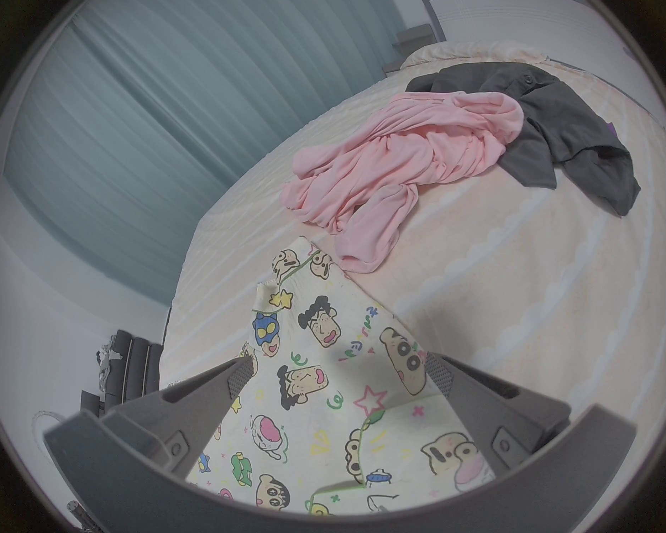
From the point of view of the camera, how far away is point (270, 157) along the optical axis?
0.767 m

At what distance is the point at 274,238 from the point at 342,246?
7.72 inches

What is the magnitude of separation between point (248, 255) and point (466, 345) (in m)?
0.376

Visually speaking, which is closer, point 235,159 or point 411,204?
point 411,204

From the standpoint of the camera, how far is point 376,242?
18.1 cm

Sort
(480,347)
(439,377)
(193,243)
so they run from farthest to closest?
(193,243) > (480,347) > (439,377)

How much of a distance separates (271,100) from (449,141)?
1.230m

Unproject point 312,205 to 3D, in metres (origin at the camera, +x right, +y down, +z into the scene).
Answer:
(-0.029, -0.088, 0.258)

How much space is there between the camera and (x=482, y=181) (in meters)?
0.175

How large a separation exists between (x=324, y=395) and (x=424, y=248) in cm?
17.4

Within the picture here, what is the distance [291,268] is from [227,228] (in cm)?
42.7

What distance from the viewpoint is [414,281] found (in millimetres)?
169

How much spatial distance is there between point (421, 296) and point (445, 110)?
0.229 metres

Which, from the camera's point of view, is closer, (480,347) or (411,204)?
(480,347)

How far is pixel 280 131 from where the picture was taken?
101.6 centimetres

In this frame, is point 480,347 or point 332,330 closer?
point 480,347

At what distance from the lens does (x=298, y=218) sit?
0.309 meters

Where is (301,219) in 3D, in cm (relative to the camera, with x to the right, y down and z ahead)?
(-5.3, -7.7, 29.9)

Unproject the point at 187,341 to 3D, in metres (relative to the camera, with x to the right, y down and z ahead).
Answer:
(-0.344, 0.177, 0.344)

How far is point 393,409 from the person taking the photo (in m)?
0.109

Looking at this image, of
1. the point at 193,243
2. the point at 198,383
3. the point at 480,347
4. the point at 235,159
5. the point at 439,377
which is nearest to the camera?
the point at 198,383

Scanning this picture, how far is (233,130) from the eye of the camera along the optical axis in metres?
0.913

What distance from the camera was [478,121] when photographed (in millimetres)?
149
